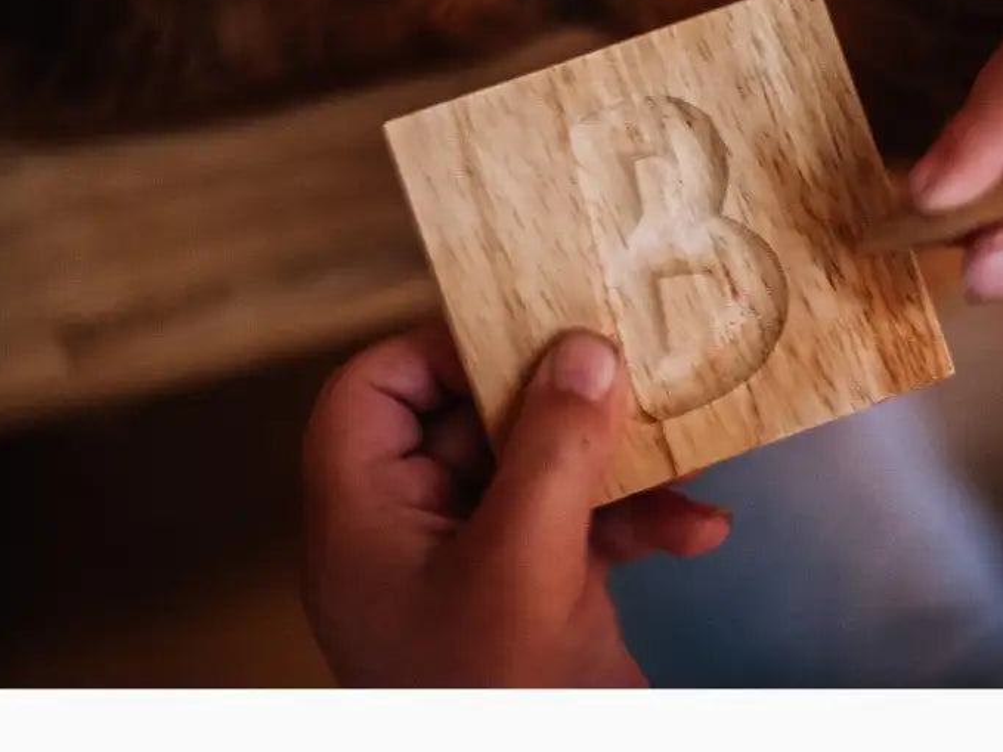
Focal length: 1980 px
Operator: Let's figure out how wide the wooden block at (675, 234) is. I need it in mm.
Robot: 80mm
